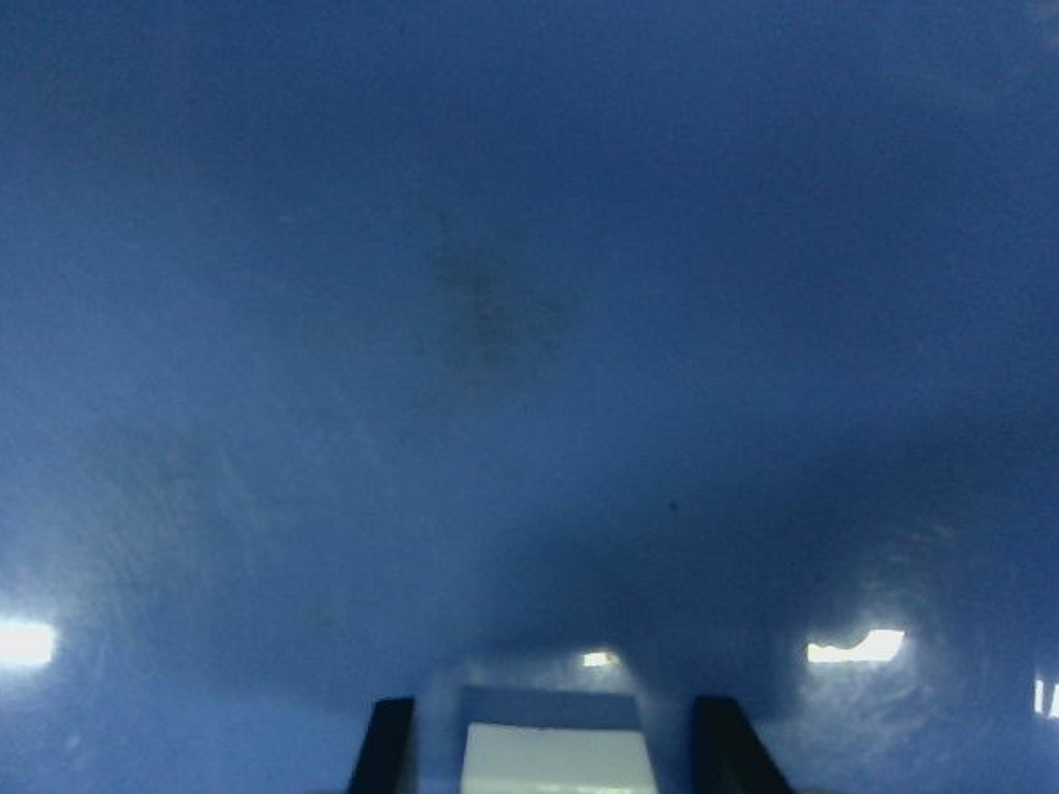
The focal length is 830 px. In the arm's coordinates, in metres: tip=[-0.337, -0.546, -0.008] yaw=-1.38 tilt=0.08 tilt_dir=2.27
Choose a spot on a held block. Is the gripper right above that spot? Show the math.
Held block: at (560, 789)
Where the gripper would land: (562, 735)
Gap right in the picture ≈ 0.000 m
Gap up in the picture ≈ 0.003 m
Picture right, in the arm's axes = (cos(yaw), sin(yaw)) = (cos(-1.38), sin(-1.38)) = (0.190, -0.982)
Picture up, in the arm's axes = (-sin(yaw), cos(yaw)) = (0.982, 0.190)
Move = gap right × picture right + gap up × picture up = 0.000 × (0.190, -0.982) + 0.003 × (0.982, 0.190) = (0.003, 0.001) m
Goal = tip + move = (-0.337, -0.546) + (0.003, 0.001) = (-0.334, -0.545) m
Length of the move = √(0.003² + 0.001²) = 0.003 m
Lined up (within 0.02 m)? 0.003 < 0.02, so yes
